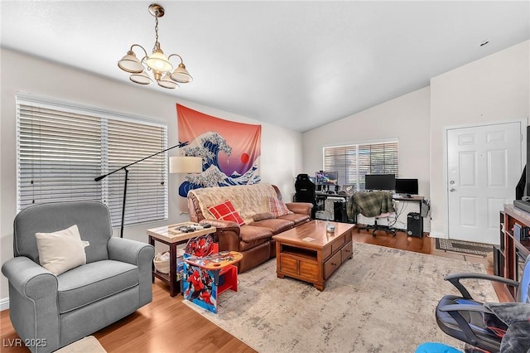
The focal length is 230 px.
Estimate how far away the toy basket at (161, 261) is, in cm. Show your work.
Opposite edges: (163, 251), (163, 273)
Actual span ≈ 24.6 cm
Apparent span = 273 - 251 = 22 px
Depth = focal length * actual span / apparent span = 230 * 24.6 / 22 = 257.2 cm
